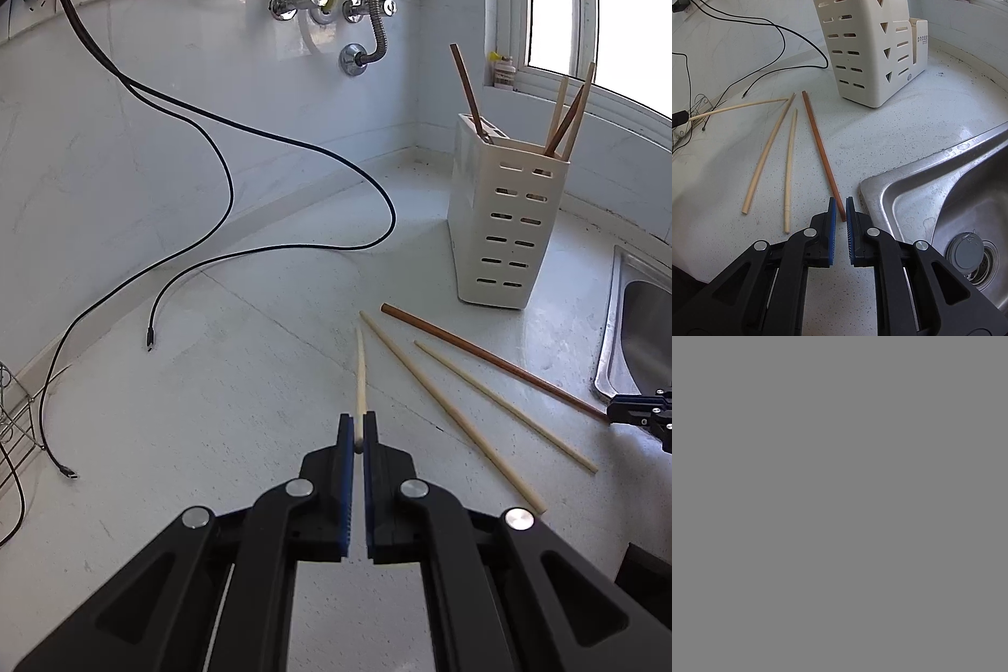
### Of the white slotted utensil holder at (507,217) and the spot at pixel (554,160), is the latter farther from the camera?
no

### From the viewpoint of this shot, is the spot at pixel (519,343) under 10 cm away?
no

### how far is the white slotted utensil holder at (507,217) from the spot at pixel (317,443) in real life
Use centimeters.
about 24.2 cm

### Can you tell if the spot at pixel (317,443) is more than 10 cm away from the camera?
yes

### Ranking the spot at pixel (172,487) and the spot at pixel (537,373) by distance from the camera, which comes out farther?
the spot at pixel (537,373)

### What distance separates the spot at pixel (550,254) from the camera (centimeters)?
about 39.2 cm

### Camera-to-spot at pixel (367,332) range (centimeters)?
about 30.8 cm

